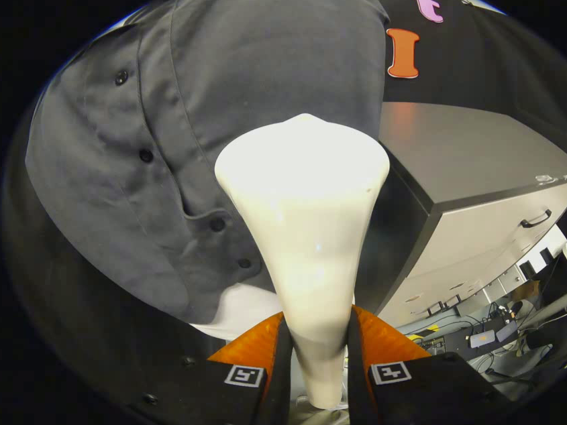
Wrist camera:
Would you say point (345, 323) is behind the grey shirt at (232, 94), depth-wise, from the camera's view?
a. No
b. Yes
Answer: a
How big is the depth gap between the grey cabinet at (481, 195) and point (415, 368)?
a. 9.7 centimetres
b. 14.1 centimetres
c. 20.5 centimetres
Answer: a
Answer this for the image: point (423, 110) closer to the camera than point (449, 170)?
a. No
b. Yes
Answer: a
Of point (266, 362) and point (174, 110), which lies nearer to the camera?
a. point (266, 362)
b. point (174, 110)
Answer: a
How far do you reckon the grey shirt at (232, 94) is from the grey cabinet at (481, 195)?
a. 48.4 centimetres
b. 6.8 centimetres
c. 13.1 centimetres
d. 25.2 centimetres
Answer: d
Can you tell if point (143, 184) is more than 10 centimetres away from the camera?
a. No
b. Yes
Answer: b
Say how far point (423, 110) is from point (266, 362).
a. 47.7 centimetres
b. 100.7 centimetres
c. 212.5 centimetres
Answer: a
